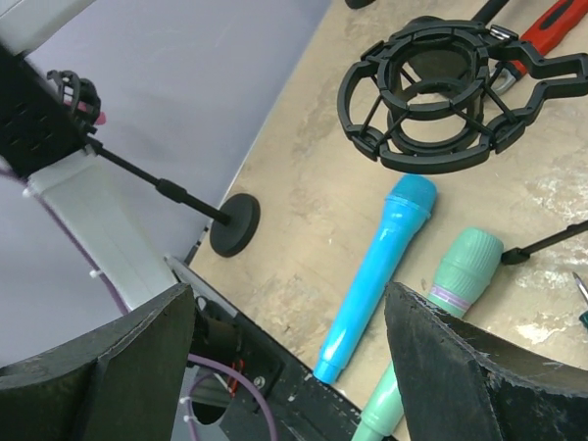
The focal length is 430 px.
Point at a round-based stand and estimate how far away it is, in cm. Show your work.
Pixel: (231, 235)
Edge pixels: (221, 255), (249, 194)
Size in the image = √((249 − 221)² + (255 − 194)²) = 67 px
Actual size ≈ 10.7 cm
Depth = focal length × actual size / size in the image = 430 × 10.7 / 67 = 68.7 cm
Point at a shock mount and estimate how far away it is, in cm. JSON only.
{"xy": [436, 41], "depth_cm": 21.2}
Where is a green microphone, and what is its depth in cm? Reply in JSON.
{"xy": [470, 260], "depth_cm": 36.3}
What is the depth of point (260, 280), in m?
0.609
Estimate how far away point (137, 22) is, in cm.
67.1
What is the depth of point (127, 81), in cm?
68.7
